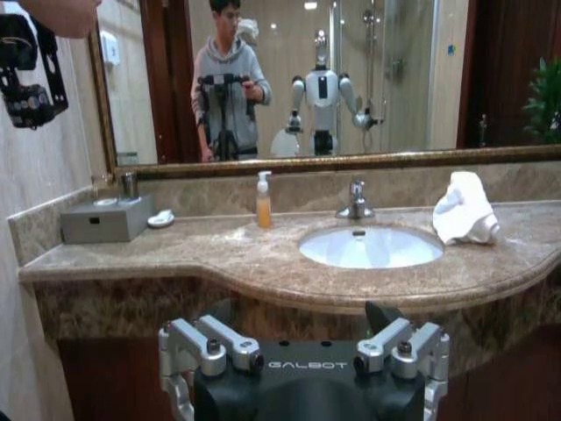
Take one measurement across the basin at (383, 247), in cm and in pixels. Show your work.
Physical size: about 39.2 cm
Opposite edges: (300, 247), (443, 247)
Apparent size = 443 - 300 = 143 px
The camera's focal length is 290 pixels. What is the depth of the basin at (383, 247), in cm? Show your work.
Depth = focal length * physical size / apparent size = 290 * 39.2 / 143 = 79.5 cm
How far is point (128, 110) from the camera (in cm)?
124.6
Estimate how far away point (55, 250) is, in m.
0.85
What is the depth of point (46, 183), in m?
0.82
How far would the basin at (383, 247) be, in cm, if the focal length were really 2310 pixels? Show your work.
Depth = focal length * physical size / apparent size = 2310 * 39.2 / 143 = 633.2 cm
